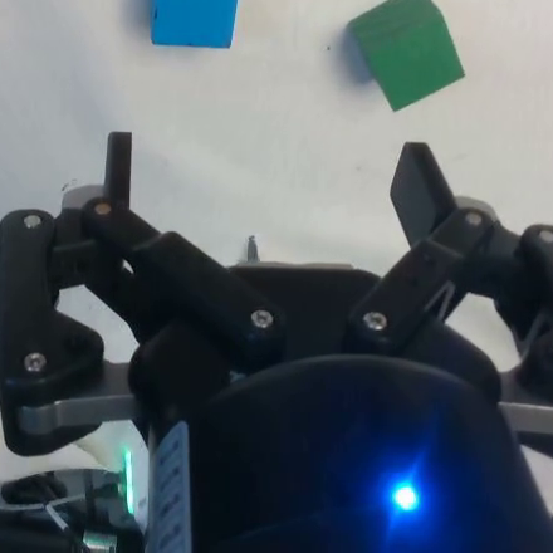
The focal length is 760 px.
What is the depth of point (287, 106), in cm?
55.4
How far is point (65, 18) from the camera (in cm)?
50.7
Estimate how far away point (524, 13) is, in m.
0.52
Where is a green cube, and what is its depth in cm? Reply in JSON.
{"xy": [402, 37], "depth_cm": 47.5}
